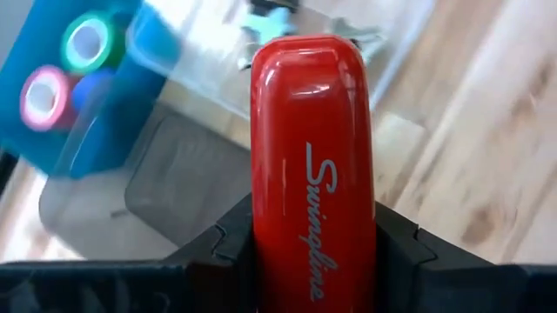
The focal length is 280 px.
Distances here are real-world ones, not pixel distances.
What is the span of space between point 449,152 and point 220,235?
23.4 centimetres

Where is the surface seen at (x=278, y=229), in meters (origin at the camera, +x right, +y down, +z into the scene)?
(0.000, 0.016, 0.065)

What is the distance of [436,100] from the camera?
24.5 cm

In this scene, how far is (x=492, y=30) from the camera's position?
0.24 metres

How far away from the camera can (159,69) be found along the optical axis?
0.909 ft

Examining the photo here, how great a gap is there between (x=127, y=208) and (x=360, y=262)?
30.6 centimetres

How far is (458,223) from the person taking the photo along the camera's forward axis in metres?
0.23

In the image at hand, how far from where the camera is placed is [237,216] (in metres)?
0.08

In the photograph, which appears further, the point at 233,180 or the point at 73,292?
the point at 233,180

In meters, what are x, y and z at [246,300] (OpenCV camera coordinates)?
(-0.008, 0.036, 0.071)

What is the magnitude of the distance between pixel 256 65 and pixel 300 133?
0.068 feet

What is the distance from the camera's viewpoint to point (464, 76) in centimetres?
24.1

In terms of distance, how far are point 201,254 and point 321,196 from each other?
2.9cm

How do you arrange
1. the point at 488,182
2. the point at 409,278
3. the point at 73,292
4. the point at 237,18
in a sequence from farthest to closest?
the point at 237,18, the point at 488,182, the point at 409,278, the point at 73,292

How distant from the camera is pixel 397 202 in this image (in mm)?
246

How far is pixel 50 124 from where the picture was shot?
0.28m

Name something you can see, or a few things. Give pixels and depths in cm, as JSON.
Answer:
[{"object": "grey bin", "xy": [165, 174], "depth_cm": 29.9}, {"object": "red stapler", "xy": [313, 164], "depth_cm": 6.3}]

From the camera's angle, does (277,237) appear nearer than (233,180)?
Yes
